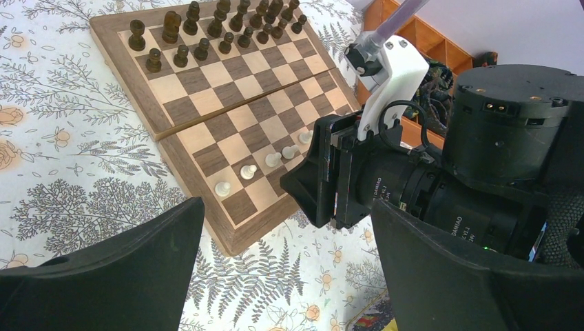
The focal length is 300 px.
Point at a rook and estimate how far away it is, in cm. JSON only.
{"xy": [136, 43], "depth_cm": 31.3}
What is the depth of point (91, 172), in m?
0.29
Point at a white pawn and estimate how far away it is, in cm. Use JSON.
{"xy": [248, 169], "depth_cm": 33.0}
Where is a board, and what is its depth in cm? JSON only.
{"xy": [177, 96], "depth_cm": 32.6}
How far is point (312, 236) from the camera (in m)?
0.38
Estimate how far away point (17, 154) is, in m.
0.27
